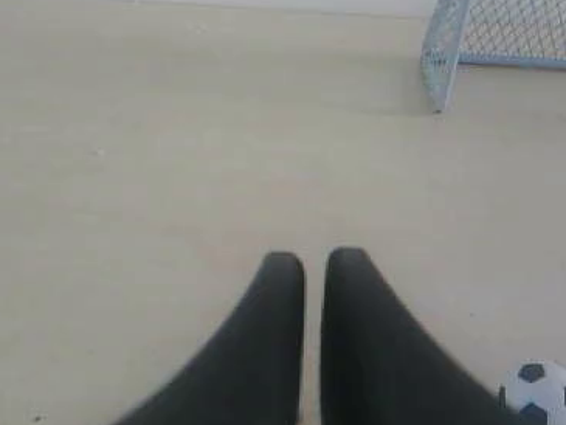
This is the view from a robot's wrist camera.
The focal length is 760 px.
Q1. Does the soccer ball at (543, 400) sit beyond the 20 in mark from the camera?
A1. No

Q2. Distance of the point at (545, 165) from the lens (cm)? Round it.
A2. 51 cm

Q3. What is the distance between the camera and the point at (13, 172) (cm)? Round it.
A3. 46 cm

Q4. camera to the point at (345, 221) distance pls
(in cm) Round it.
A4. 45 cm

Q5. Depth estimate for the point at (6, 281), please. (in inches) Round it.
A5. 15 in

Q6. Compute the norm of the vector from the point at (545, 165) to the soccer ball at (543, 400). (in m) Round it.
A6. 0.24 m

